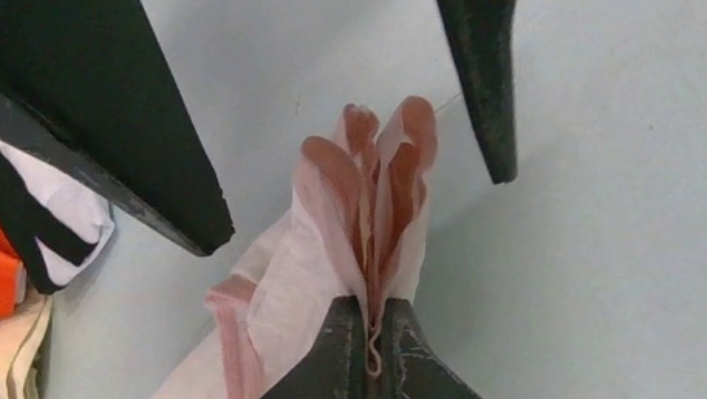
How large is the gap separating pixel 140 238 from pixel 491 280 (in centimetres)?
22.5

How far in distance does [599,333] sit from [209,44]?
0.22 m

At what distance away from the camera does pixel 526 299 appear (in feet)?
0.56

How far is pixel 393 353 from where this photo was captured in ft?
0.35

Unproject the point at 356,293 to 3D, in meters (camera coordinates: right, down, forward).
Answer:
(0.001, 0.020, 0.141)

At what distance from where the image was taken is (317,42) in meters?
0.25

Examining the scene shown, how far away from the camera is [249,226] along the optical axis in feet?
0.89

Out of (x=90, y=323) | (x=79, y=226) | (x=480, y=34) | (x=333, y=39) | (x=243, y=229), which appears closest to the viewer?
(x=480, y=34)

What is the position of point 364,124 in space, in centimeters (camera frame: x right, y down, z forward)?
(0.3, -1.8, 16.6)

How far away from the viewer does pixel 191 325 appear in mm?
305

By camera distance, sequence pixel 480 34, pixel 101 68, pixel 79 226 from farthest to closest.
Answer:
pixel 79 226 → pixel 101 68 → pixel 480 34

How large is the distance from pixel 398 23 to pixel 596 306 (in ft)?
0.36

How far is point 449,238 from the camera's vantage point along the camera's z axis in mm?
192

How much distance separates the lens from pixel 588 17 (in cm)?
16.3

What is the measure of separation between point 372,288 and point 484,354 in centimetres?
5.7

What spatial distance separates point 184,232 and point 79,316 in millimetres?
316

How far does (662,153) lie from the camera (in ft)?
0.48

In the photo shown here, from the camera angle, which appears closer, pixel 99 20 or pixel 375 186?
pixel 99 20

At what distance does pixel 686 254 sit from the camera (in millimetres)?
141

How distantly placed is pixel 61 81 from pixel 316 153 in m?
0.06

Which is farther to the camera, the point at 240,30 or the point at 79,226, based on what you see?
the point at 79,226

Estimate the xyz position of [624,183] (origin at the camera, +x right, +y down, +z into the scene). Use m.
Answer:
(0.064, -0.004, 0.153)

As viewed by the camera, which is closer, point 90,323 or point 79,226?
point 79,226
